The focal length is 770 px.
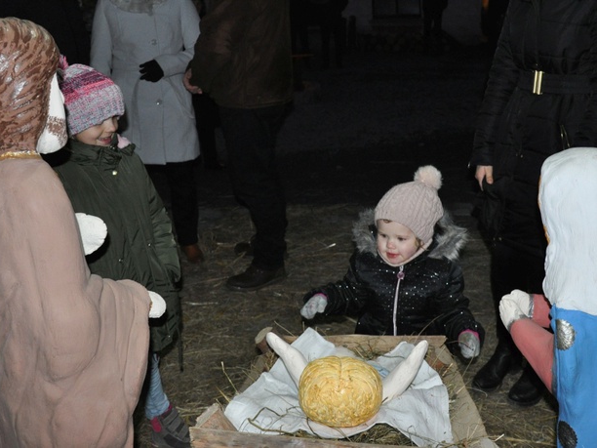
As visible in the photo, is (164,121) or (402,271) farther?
(164,121)

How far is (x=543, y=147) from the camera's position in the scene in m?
3.25

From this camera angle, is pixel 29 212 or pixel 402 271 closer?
pixel 29 212

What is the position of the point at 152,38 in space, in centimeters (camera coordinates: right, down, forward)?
(-89, -113, 472)

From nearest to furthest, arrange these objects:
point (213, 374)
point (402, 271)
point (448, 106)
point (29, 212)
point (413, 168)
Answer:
point (29, 212)
point (402, 271)
point (213, 374)
point (413, 168)
point (448, 106)

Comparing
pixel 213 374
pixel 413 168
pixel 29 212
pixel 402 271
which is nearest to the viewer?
pixel 29 212

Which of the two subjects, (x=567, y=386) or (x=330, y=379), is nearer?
(x=567, y=386)

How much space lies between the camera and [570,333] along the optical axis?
211cm

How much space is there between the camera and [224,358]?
4345 millimetres

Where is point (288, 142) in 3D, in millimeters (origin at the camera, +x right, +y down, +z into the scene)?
(-127, -1010, 9643)

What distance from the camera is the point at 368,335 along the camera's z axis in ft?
10.7

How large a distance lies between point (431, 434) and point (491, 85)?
1651 mm

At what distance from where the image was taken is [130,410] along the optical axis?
6.88 ft

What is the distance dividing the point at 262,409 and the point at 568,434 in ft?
3.37

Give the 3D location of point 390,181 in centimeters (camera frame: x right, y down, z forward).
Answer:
(91, -43, 765)

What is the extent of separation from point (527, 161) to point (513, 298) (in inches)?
39.5

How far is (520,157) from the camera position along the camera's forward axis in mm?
3345

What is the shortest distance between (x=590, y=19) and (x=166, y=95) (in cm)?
267

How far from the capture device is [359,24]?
17.7 meters

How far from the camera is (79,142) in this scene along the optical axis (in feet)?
9.80

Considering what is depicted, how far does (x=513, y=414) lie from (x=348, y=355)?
1.10 m

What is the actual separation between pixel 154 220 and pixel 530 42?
1710 mm

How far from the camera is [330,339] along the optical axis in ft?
10.2
